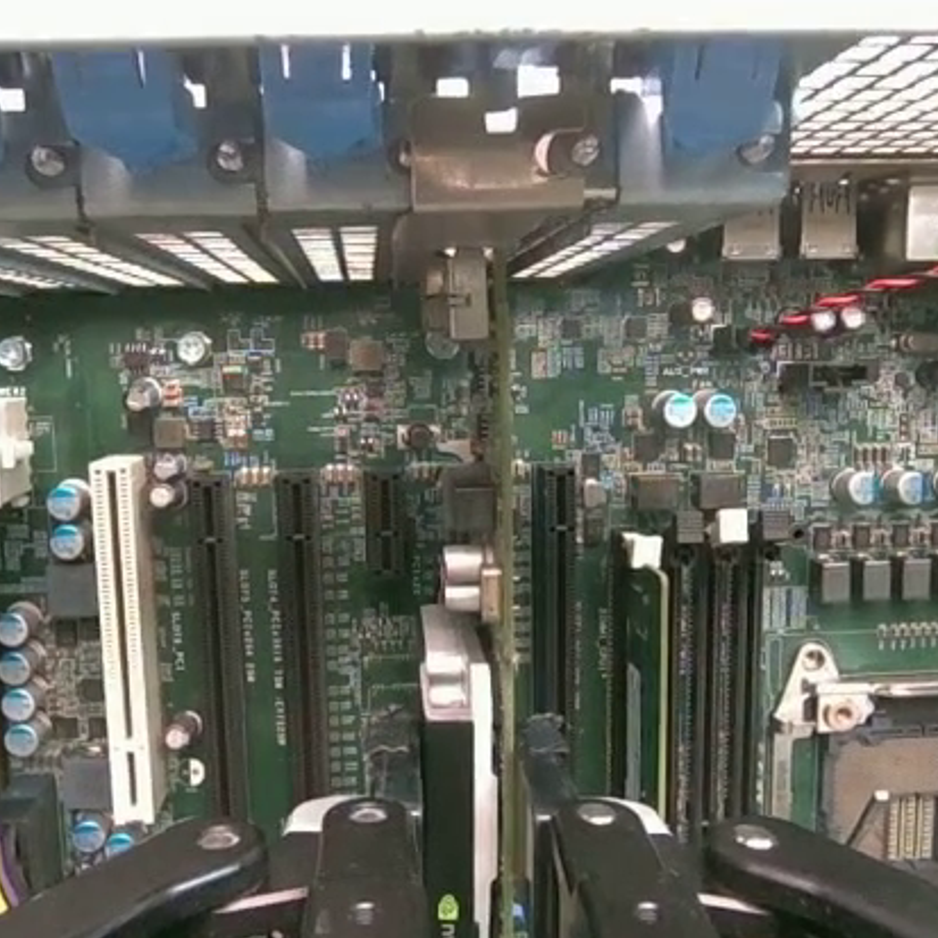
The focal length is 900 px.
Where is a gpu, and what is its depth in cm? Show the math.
Location: (462, 750)
Opposite edges: (422, 795), (495, 793)
Apparent span = √((495 − 422)² + (795 − 793)²) = 73 px
Real span ≈ 1.2 cm
Distance = focal length × real span / apparent span = 900 × 1.2 / 73 = 14.8 cm
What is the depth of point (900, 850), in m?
0.233
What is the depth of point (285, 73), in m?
0.089
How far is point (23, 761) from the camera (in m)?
0.218
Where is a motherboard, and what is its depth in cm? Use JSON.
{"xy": [350, 478], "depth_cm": 21.6}
